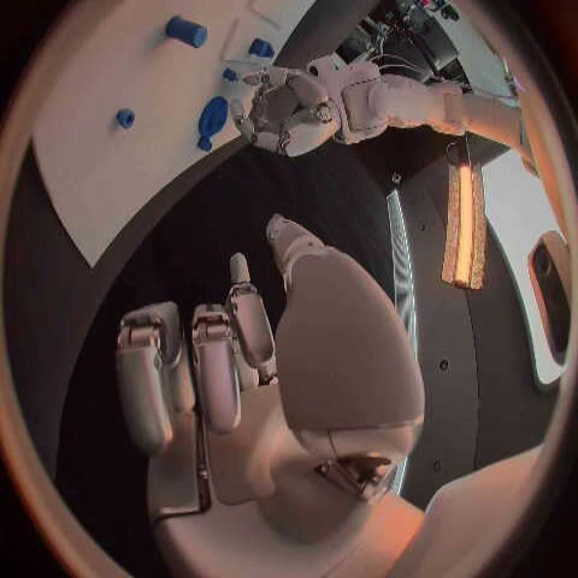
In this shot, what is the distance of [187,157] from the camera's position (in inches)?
8.39

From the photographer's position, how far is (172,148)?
16.7 cm

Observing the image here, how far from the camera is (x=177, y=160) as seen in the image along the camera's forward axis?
196 millimetres

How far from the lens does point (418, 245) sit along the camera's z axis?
1.722 meters

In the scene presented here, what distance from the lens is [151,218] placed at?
0.751ft

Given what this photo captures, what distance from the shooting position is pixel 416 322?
143.0 centimetres

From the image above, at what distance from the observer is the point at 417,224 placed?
182.6 cm
